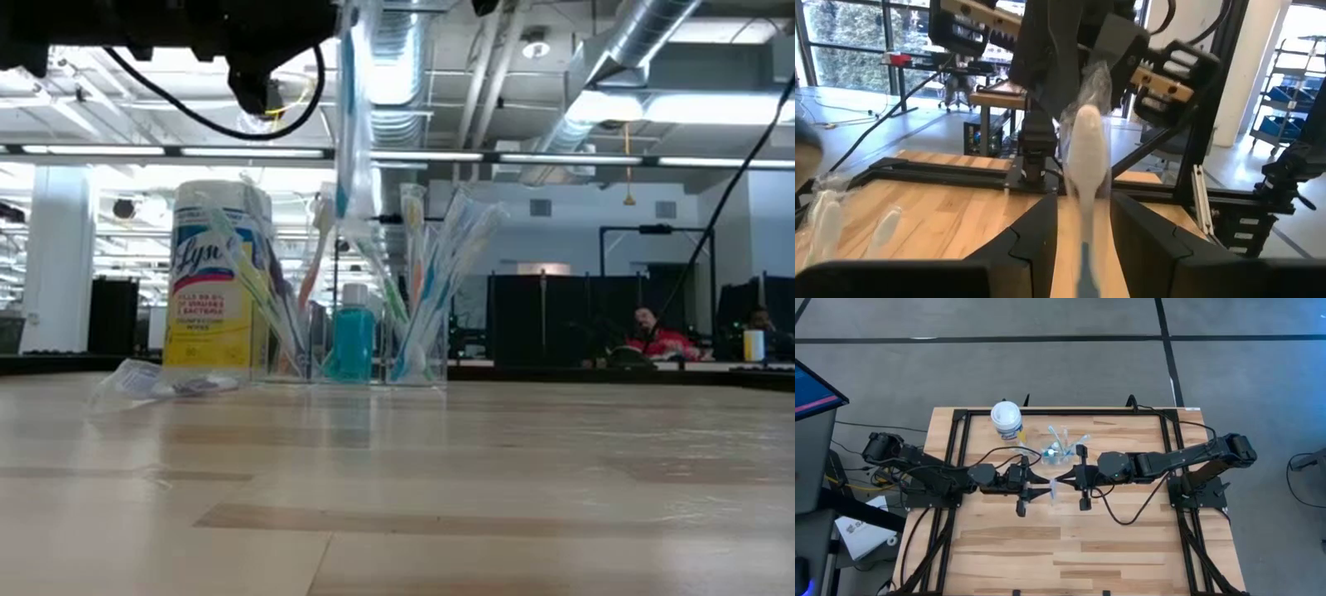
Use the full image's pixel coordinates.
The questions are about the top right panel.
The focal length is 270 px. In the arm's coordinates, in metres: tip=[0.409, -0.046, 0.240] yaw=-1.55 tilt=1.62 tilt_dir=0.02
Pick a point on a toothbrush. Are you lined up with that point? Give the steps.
Toothbrush: pixel (1085, 157)
Spot straight below the gripper: (1086, 198)
Error right in the picture ~ -0.004 m
Error up in the picture ~ -0.010 m (measured parallel to the ground, though from here the point appears above the landing spot)
Picture right, in the arm's axes = (cos(yaw), sin(yaw)) = (cos(-1.55), sin(-1.55)) = (0.021, -1.000)
Picture up, in the arm's axes = (-sin(yaw), cos(yaw)) = (1.000, 0.021)
Move = error right * picture right + error up * picture up = -0.004 * (0.021, -1.000) + (-0.010) * (1.000, 0.021) = (-0.010, 0.004) m
Target = tip + move = (0.409, -0.046) + (-0.010, 0.004) = (0.399, -0.042) m
Distance to move = sqrt((-0.010)**2 + 0.004**2) = 0.011 m
Lined up (within 0.02 m)? 0.011 < 0.02, so yes
